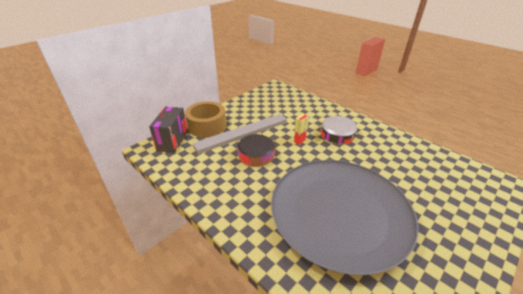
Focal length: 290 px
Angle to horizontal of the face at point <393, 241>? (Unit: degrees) Approx. 14°.
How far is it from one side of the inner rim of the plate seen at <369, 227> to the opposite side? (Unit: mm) Approx. 254 millimeters.
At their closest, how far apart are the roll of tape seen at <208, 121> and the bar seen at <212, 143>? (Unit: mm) Approx. 15 millimeters.
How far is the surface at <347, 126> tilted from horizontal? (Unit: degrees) Approx. 0°.
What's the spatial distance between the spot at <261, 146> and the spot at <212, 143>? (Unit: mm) Approx. 126 millimeters.
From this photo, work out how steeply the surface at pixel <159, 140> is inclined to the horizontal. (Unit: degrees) Approx. 90°.
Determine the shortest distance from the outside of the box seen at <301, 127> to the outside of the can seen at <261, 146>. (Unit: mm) Approx. 62 millimeters.
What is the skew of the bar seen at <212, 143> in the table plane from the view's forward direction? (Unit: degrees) Approx. 58°.
